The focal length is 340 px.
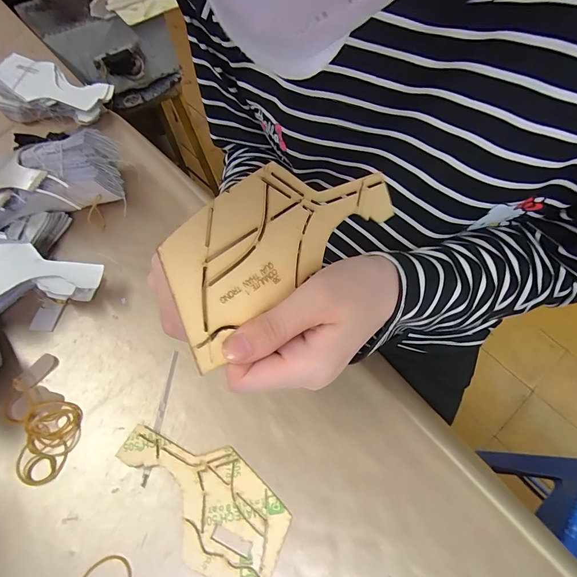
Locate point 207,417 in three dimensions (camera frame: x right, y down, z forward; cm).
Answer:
(-8.0, 12.7, 33.7)

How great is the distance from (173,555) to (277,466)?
0.107 m

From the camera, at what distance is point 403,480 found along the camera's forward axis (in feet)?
0.995

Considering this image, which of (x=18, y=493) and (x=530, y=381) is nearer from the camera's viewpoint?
(x=18, y=493)

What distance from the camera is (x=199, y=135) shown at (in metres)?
1.137

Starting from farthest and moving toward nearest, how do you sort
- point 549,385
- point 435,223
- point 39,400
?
point 549,385 → point 39,400 → point 435,223

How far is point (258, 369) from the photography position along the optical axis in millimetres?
172

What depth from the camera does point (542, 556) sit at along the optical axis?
0.278m

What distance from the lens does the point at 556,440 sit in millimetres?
931

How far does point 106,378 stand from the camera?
1.185 ft

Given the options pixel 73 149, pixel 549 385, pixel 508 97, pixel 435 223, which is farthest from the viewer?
pixel 549 385

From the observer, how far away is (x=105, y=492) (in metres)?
0.308

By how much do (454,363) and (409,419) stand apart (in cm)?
15.9

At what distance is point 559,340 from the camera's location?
107.2 cm

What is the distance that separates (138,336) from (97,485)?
0.477 ft

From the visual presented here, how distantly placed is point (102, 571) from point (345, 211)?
1.126ft

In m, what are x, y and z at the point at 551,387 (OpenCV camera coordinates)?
(0.786, 0.294, 1.014)

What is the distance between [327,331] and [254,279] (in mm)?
47

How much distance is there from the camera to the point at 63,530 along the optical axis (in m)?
0.293

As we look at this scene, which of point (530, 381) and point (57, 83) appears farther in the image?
point (530, 381)

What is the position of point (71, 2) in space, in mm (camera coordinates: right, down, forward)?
(-531, -702, 851)

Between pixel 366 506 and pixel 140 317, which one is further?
pixel 140 317

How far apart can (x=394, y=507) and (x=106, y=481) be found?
0.848 ft
